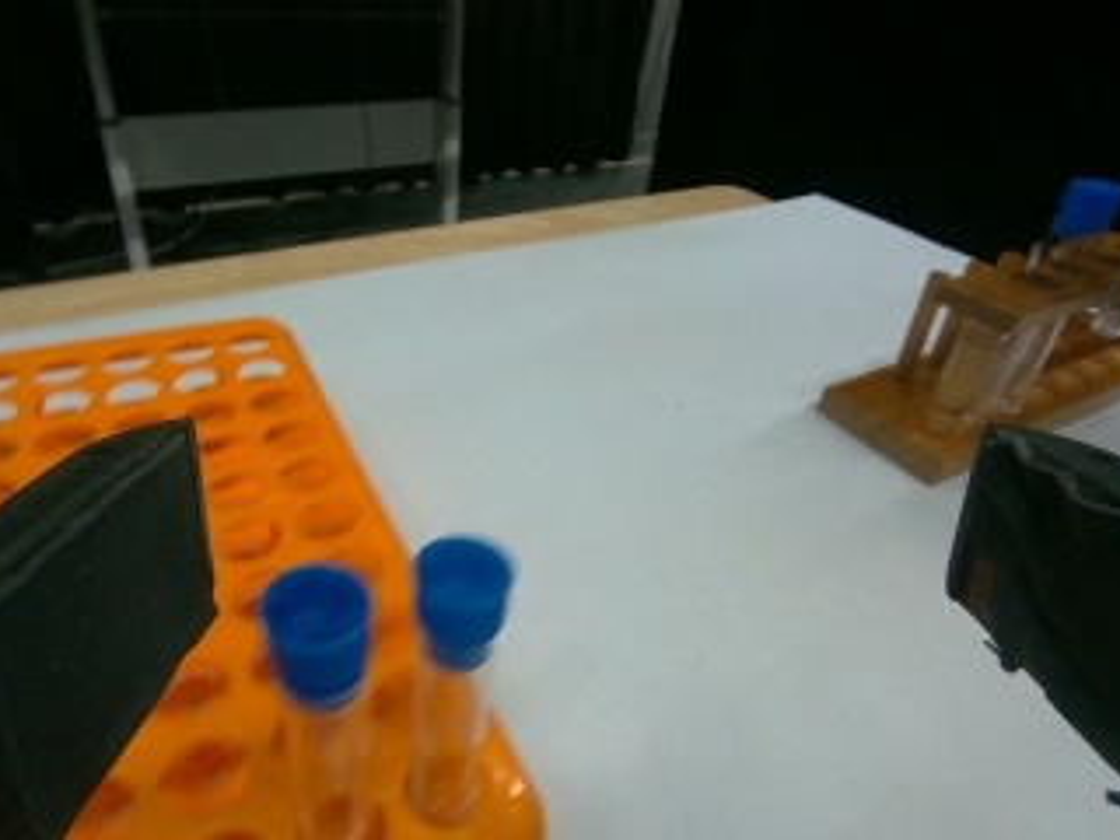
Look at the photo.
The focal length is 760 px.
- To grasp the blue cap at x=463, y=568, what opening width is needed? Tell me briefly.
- Side to side, the width of the blue cap at x=463, y=568 is about 1.4 centimeters.
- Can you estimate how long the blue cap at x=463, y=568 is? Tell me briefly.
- The object referred to as the blue cap at x=463, y=568 is roughly 2.2 centimeters long.
